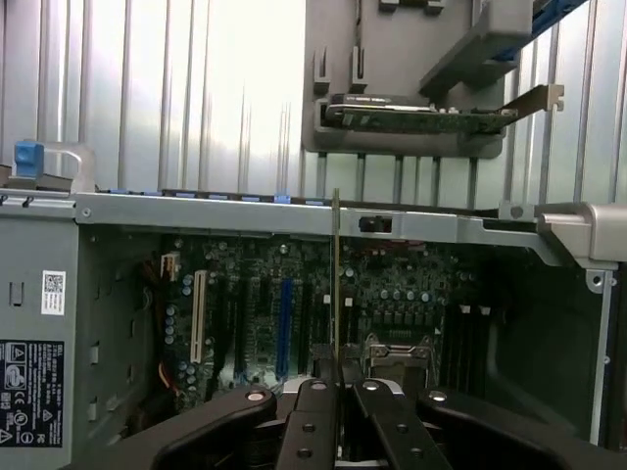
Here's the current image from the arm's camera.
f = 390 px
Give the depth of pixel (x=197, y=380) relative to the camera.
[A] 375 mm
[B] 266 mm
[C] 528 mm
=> [A] 375 mm
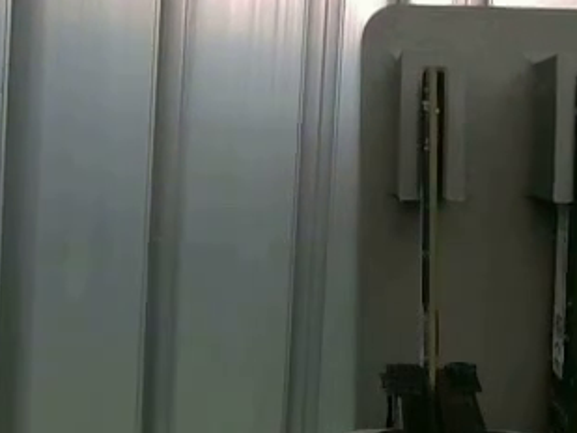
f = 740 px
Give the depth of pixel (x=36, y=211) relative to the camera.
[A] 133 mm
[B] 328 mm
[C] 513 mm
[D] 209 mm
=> [D] 209 mm
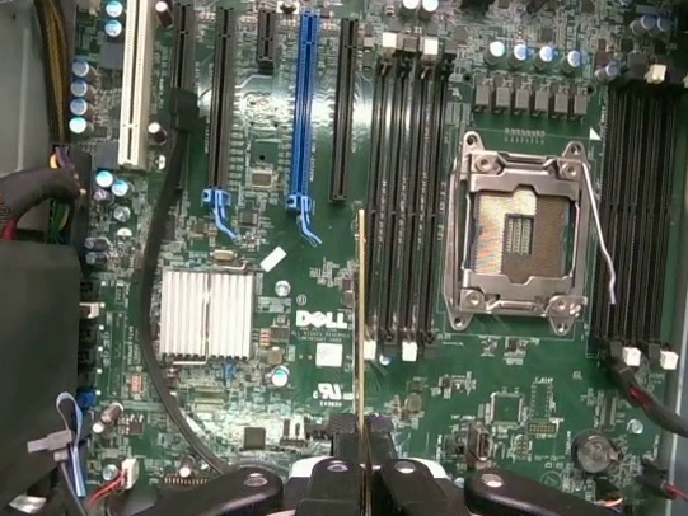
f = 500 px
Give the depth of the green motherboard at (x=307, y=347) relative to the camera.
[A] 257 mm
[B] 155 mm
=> [A] 257 mm
